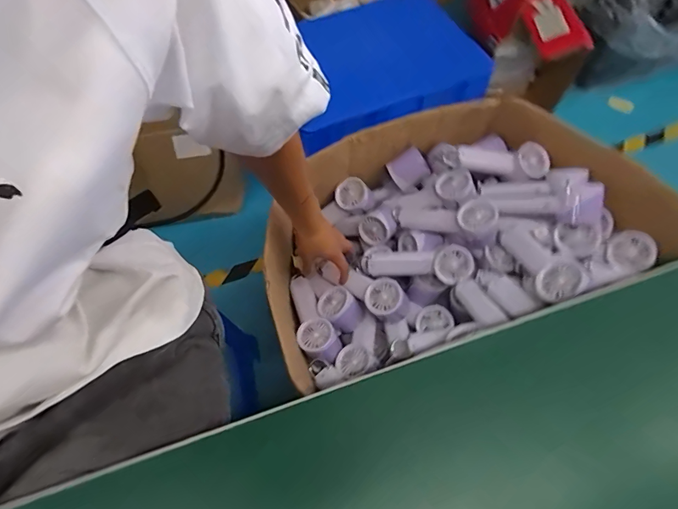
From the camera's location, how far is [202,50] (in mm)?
239

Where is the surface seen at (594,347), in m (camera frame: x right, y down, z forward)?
(0.546, 0.199, 0.919)

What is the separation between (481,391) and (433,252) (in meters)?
0.51

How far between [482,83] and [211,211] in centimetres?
73.3

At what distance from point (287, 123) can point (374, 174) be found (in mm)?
486

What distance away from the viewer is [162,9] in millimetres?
179

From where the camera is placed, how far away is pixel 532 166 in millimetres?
757

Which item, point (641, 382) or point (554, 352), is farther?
point (554, 352)

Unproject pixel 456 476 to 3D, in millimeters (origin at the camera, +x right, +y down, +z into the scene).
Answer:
(278, 532, 998)

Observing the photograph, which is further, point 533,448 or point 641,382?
point 533,448

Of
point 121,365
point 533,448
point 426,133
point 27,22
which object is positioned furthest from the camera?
point 533,448

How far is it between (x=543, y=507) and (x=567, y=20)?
1176 millimetres

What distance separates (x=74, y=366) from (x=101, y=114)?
0.606 feet

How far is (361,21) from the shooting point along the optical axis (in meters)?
1.26

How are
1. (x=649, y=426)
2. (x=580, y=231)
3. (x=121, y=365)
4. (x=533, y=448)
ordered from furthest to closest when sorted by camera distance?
(x=533, y=448), (x=649, y=426), (x=580, y=231), (x=121, y=365)

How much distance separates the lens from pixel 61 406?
0.885 ft

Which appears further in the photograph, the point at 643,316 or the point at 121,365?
the point at 643,316

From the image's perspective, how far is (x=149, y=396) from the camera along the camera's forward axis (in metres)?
0.31

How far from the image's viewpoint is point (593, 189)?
656 mm

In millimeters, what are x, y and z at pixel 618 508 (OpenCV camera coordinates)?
(569, 521, 880)

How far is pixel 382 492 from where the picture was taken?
0.99 metres

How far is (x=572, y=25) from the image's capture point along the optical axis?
1075 mm
